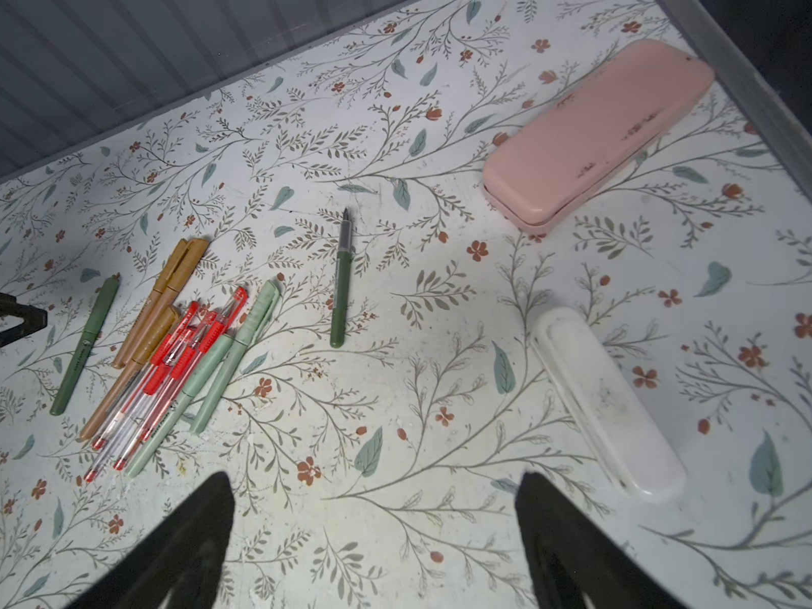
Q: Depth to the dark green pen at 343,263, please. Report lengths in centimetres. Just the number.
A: 30.1
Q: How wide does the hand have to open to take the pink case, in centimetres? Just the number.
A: 6.8
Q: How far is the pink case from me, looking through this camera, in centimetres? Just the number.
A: 25.1
